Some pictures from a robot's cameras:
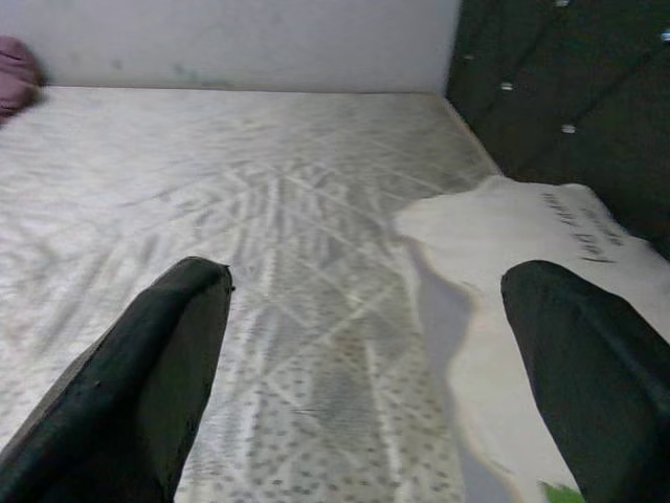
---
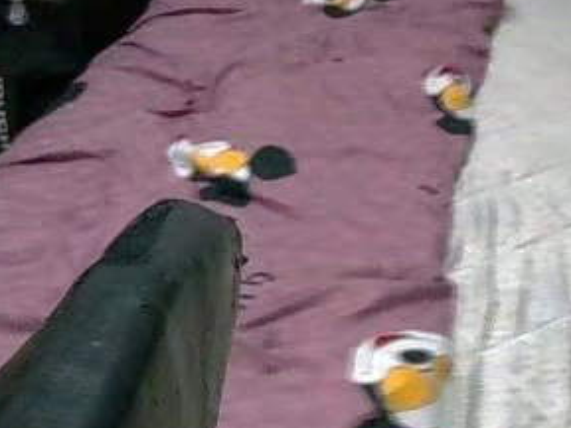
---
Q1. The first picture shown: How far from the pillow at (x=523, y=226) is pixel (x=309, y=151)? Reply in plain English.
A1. Pixel (x=309, y=151) and the pillow at (x=523, y=226) are 59.1 cm apart.

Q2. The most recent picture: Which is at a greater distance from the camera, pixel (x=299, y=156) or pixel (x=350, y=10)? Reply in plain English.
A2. In terms of distance to the camera, between pixel (x=299, y=156) and pixel (x=350, y=10) the larger belongs to pixel (x=350, y=10).

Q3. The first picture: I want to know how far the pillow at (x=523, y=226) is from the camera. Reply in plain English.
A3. The range from the camera to the pillow at (x=523, y=226) is 51.4 cm.

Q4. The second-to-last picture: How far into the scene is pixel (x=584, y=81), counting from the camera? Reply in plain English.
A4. The distance from the camera to pixel (x=584, y=81) comes out to 66.7 cm.

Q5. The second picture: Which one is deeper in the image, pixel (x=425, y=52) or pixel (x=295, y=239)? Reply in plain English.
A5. Given pixel (x=295, y=239) and pixel (x=425, y=52), the farther one from the lens is pixel (x=425, y=52).

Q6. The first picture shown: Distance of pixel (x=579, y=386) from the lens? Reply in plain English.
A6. Pixel (x=579, y=386) is at a depth of 7.7 cm.

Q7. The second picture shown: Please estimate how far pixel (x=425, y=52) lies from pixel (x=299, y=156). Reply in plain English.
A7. The segment joining pixel (x=425, y=52) and pixel (x=299, y=156) has a length of 27.5 cm.

